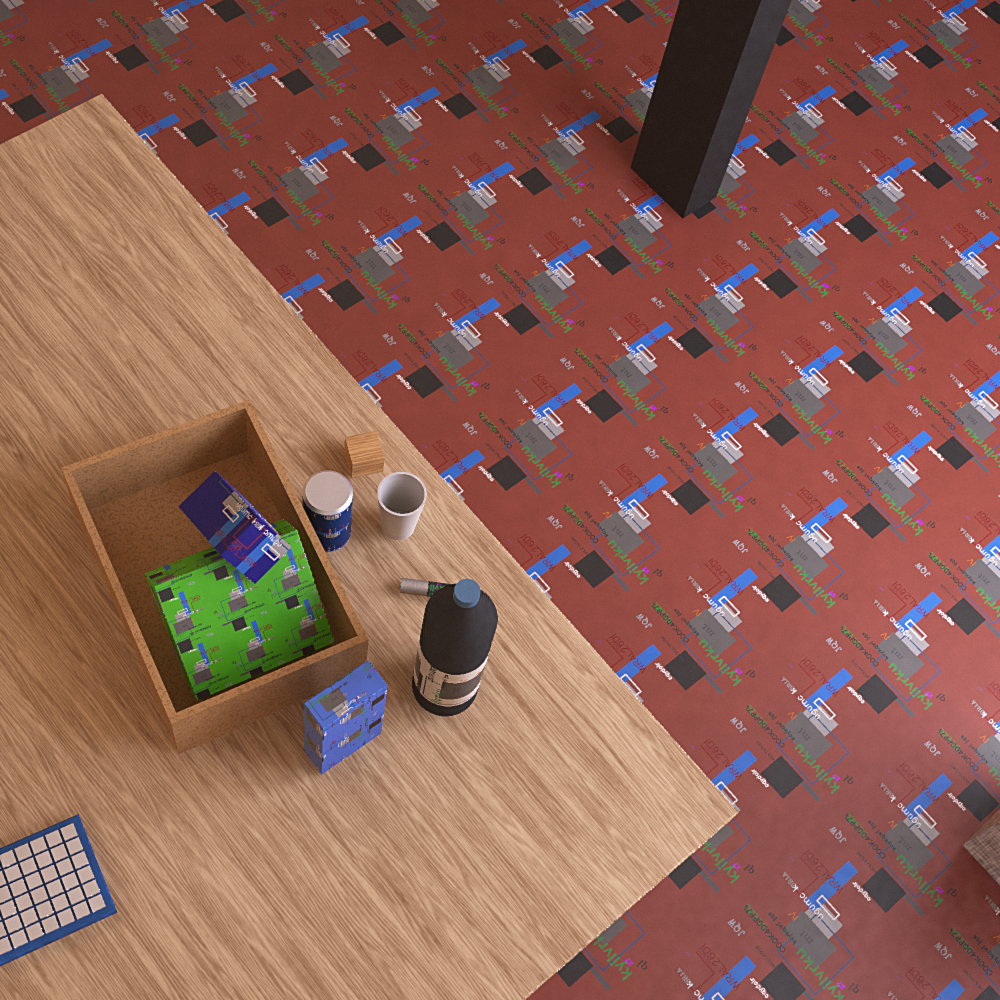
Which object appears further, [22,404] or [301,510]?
[22,404]

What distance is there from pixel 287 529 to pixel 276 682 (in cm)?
19.5

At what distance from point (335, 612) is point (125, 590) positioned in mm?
287

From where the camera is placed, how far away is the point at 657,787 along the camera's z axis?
1.934m

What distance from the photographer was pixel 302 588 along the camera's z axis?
1888 mm

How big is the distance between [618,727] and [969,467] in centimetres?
130.9

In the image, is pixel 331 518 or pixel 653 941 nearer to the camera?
pixel 331 518

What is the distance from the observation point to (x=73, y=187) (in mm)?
2262

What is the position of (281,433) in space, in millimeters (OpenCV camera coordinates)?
(-311, -95, 2109)

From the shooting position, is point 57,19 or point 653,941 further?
point 57,19

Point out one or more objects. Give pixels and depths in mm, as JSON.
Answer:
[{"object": "battery", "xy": [420, 587], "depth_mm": 2003}]

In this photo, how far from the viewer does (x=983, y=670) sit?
108.29 inches

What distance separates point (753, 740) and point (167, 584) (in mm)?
1229

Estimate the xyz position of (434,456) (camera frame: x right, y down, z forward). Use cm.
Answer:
(-12.5, -8.3, 282.3)

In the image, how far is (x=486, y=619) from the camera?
1734mm

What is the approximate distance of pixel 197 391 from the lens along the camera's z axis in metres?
2.124

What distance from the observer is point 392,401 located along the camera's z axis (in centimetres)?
286.8

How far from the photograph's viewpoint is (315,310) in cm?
294.3
